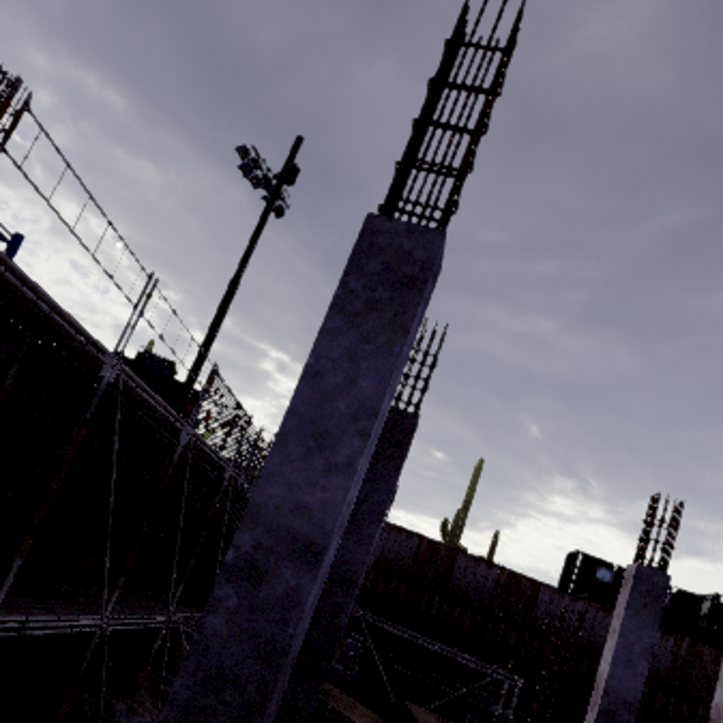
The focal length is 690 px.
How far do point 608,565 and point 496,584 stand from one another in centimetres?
835

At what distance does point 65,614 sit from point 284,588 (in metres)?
8.49

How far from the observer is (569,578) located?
39637 mm

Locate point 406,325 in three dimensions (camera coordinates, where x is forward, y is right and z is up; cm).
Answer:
(496, 28, 25)

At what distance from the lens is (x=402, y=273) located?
201 inches

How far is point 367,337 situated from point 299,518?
4.43 ft

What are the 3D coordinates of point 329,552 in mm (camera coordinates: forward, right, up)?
(4600, -237, -1283)

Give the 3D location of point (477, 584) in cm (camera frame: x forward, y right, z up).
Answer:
(3490, 542, -1098)

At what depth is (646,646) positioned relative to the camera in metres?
13.5

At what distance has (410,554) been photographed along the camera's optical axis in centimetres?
3545

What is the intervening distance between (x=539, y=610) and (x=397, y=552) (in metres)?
6.99

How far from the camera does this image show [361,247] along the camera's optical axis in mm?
5182

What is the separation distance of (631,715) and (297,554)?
36.8 ft

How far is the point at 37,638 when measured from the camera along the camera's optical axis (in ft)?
43.1

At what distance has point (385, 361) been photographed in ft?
16.0

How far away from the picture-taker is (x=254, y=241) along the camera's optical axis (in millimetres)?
22100

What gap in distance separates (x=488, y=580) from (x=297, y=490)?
3049cm

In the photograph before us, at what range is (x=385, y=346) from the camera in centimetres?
491
